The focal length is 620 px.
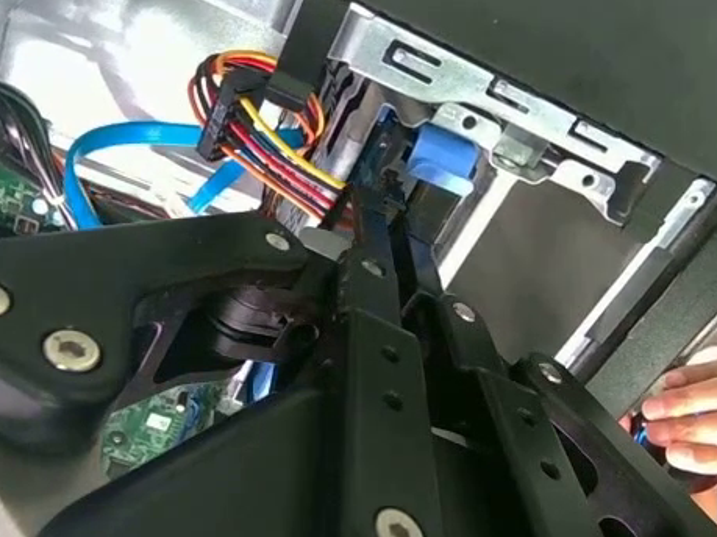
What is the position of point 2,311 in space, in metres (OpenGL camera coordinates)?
(-0.040, -0.005, -0.067)

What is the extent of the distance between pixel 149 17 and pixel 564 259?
20.9 cm

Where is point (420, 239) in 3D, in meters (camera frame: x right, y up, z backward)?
(0.015, 0.007, -0.154)

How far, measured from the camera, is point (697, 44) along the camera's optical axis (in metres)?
0.130

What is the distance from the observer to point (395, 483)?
0.226 ft

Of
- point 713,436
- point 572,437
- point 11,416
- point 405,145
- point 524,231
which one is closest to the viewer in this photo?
point 11,416

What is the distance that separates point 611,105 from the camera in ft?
0.443

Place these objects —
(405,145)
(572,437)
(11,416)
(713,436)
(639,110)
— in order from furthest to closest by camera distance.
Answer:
(713,436) → (405,145) → (639,110) → (572,437) → (11,416)

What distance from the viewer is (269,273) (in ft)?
0.344

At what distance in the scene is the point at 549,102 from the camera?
137 mm

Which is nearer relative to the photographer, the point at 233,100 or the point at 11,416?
the point at 11,416

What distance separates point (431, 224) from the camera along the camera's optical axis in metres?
0.168

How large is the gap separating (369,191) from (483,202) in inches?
1.27

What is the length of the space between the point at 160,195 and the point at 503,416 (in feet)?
0.876

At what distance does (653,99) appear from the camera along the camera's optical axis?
135 mm

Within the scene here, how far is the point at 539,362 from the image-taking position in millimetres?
123

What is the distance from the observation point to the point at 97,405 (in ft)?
0.215

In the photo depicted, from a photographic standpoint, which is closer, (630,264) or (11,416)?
(11,416)

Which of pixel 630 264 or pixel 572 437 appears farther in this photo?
pixel 630 264

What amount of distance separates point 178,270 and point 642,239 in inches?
4.64

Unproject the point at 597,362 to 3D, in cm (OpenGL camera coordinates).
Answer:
(6.6, -2.6, -17.4)

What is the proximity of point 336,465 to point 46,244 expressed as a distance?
0.155ft
